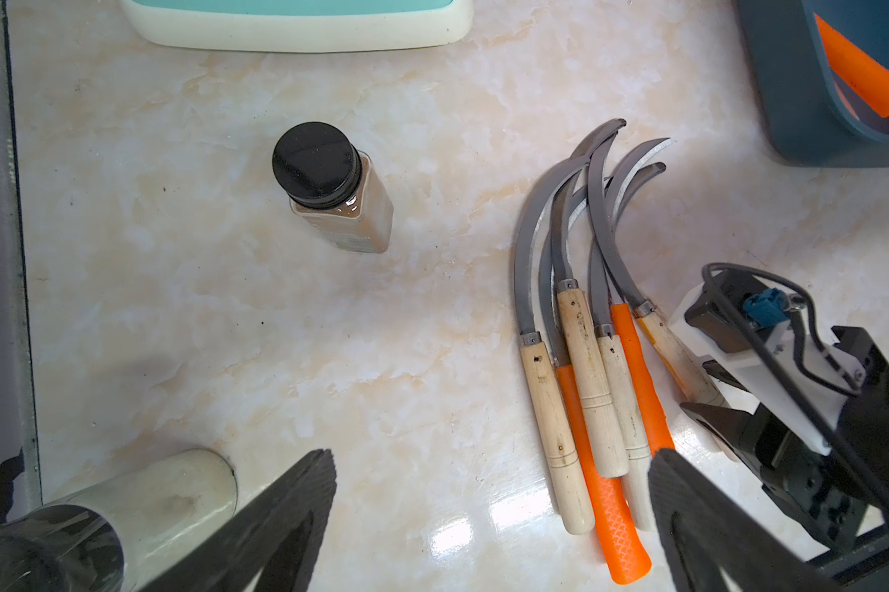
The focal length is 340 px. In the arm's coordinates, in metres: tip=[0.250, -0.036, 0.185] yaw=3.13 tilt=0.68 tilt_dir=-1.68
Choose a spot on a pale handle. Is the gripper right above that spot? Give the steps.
Pale handle: at (570, 488)
Spot straight below the gripper: (470, 396)
Gap right in the picture ~ 0.070 m
Gap up in the picture ~ -0.056 m
Picture right, in the arm's axes = (cos(yaw), sin(yaw)) = (cos(3.13), sin(3.13)) = (-1.000, 0.012)
Picture up, in the arm's axes = (-sin(yaw), cos(yaw)) = (-0.012, -1.000)
Move = gap right * picture right + gap up * picture up = 0.070 * (-1.000, 0.012) + (-0.056) * (-0.012, -1.000) = (-0.069, 0.057) m
New position = tip + move = (0.250, -0.036) + (-0.069, 0.057) = (0.181, 0.021) m
Length of the move = sqrt((-0.069)**2 + 0.057**2) = 0.089 m
Lined up (within 0.02 m)? 0.089 >= 0.02, so no
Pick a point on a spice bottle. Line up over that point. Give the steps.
Spice bottle: at (328, 177)
Spot straight below the gripper: (470, 396)
Gap right in the picture ~ -0.079 m
Gap up in the picture ~ 0.115 m
Picture right, in the arm's axes = (cos(yaw), sin(yaw)) = (cos(3.13), sin(3.13)) = (-1.000, 0.012)
Picture up, in the arm's axes = (-sin(yaw), cos(yaw)) = (-0.012, -1.000)
Move = gap right * picture right + gap up * picture up = -0.079 * (-1.000, 0.012) + 0.115 * (-0.012, -1.000) = (0.078, -0.116) m
New position = tip + move = (0.250, -0.036) + (0.078, -0.116) = (0.328, -0.152) m
Length of the move = sqrt(0.078**2 + (-0.116)**2) = 0.140 m
Lined up already (within 0.02 m)? 0.140 >= 0.02, so no
